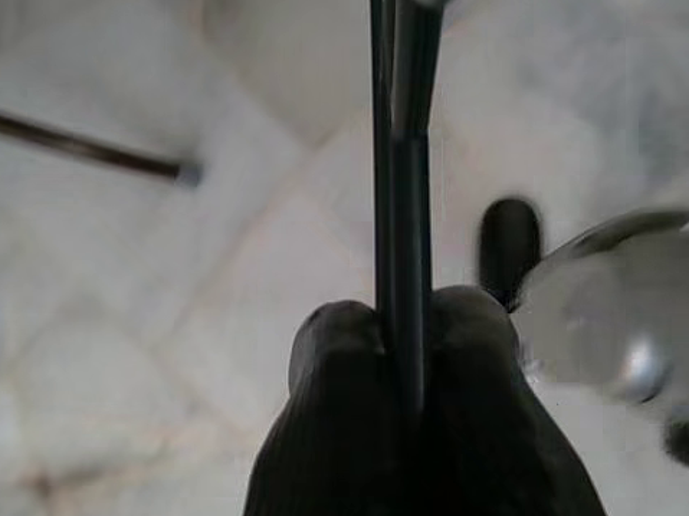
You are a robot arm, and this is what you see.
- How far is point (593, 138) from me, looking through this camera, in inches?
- Roughly 23.8 inches from the viewpoint.
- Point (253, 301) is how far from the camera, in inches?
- Point (253, 301) sits about 25.8 inches away.
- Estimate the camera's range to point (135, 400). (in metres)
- 0.683 metres or so.
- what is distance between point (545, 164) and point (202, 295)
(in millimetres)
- Around 398 millimetres.
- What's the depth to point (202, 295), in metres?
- It's roughly 0.661 metres from the lens.
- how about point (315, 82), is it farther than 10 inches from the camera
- yep
